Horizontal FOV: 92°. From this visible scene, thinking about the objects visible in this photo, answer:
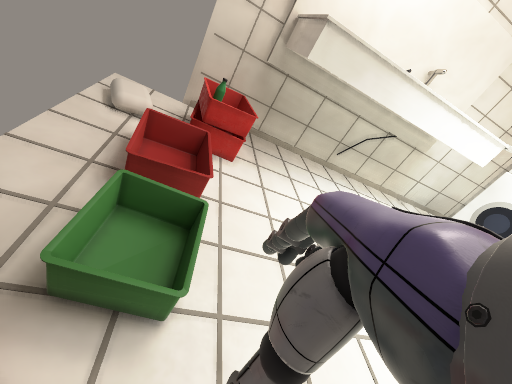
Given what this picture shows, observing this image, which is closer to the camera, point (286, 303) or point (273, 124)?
point (286, 303)

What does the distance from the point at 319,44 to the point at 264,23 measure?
2.348 ft

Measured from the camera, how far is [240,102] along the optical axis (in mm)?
1928

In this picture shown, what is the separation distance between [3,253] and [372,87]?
6.214 feet

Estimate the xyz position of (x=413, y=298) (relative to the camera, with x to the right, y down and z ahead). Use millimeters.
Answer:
(35, 24, 54)

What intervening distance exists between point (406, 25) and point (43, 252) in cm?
261.4

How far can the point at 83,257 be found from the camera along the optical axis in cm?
72.8

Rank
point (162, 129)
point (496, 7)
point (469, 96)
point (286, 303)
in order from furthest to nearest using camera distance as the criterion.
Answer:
point (469, 96)
point (496, 7)
point (162, 129)
point (286, 303)

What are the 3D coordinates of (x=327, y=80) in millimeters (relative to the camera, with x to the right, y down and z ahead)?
(618, -964, 2118)

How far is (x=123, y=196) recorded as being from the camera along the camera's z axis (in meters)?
0.92

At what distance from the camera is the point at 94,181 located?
985 millimetres

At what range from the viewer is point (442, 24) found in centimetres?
196.7

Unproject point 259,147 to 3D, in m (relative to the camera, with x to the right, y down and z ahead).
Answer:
(0.031, -0.397, 2.189)

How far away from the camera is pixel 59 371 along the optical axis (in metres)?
0.53

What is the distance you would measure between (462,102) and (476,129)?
73.9 cm

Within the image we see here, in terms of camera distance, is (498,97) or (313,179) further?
(498,97)

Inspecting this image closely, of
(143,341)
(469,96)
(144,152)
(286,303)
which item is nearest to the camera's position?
(286,303)

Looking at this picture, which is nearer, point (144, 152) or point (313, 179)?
point (144, 152)

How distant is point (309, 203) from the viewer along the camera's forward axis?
1.78 m

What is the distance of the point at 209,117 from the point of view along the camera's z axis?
1518 millimetres

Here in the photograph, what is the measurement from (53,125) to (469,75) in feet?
10.42

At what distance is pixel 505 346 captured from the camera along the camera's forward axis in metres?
0.04

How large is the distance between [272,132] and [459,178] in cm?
248.3
